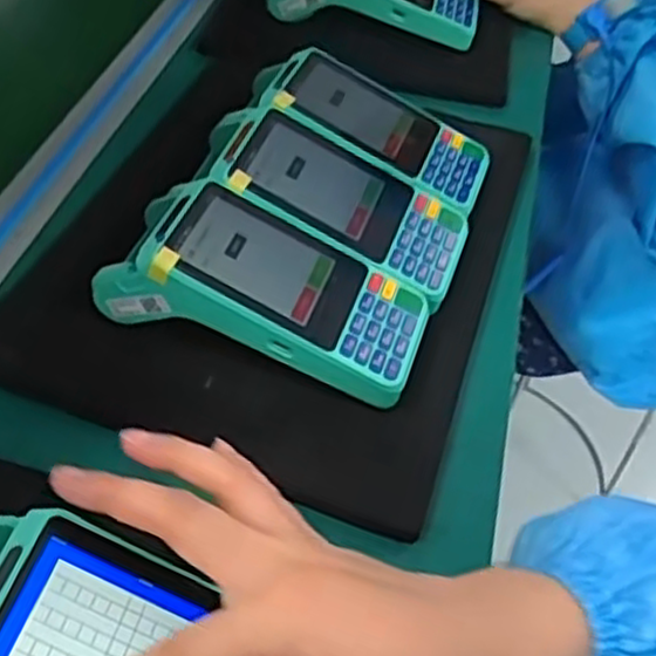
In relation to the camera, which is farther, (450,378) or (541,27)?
(541,27)

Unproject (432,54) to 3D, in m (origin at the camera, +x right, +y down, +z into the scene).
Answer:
(0.084, -0.220, 0.679)

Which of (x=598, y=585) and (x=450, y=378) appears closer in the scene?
(x=598, y=585)

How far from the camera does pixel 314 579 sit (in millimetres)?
293

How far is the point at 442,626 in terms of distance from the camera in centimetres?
28.9

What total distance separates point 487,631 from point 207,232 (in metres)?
0.24

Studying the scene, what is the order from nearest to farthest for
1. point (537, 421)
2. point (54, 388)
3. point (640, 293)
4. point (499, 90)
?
point (54, 388) < point (499, 90) < point (640, 293) < point (537, 421)

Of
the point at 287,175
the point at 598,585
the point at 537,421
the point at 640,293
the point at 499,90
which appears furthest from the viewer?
the point at 537,421

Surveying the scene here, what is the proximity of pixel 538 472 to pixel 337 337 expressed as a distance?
1.07 meters

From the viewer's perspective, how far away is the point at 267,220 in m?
0.46

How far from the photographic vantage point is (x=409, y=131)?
1.836ft

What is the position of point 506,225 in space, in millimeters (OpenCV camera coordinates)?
(115, -67, 556)

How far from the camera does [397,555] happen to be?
40.0cm

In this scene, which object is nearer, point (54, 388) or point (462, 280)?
point (54, 388)

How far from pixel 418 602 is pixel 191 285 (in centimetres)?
19.4

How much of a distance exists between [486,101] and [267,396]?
1.160 feet

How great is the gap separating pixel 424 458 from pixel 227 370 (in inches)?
4.37

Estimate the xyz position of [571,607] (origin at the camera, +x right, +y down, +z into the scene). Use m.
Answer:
(0.087, 0.100, 0.318)

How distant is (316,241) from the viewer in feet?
1.53

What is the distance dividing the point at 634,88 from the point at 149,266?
0.47 meters

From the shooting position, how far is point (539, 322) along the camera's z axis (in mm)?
879

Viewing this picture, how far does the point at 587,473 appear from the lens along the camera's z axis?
4.668 feet

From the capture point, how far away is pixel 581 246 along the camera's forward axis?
2.750 ft
